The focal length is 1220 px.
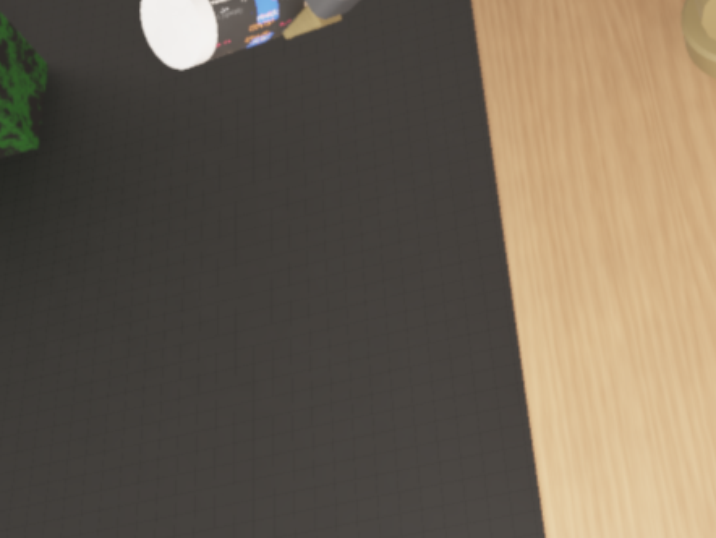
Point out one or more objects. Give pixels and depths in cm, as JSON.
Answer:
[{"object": "bottle", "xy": [219, 8], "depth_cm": 93.8}]

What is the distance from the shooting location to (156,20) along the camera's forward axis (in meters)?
0.959

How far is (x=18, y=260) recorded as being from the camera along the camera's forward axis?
224.2 centimetres

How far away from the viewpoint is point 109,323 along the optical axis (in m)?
2.099

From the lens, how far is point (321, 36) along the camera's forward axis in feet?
7.393
